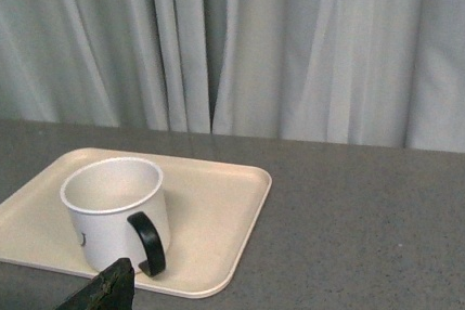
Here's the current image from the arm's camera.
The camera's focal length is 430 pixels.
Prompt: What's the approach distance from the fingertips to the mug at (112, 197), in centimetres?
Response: 32 centimetres

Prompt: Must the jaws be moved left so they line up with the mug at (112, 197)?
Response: Yep

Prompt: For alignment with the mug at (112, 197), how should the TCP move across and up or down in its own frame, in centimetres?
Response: 19 centimetres to the left and 19 centimetres down

